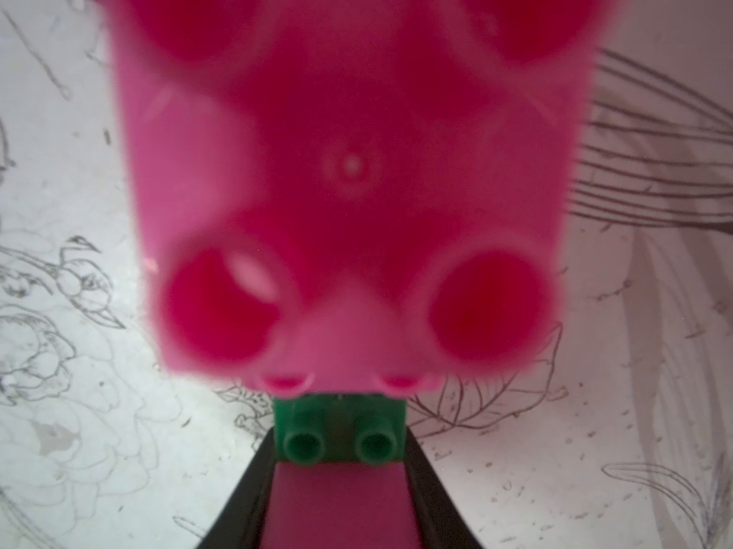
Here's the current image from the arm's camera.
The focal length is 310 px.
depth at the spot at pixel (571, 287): 94 mm.
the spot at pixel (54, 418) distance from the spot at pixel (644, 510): 201 mm.
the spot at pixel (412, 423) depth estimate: 101 mm.
